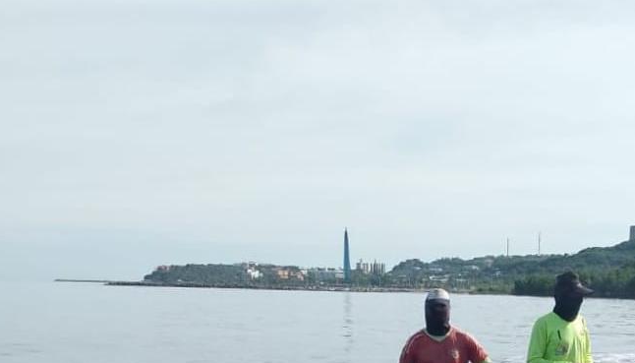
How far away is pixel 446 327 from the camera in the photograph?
8.92 metres

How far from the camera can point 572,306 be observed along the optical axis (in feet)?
27.8

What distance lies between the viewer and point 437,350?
8776mm

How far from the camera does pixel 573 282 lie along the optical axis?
27.8ft

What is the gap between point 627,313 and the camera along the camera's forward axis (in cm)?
6676

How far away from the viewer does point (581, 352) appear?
8.52 m

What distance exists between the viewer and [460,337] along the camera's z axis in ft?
29.4
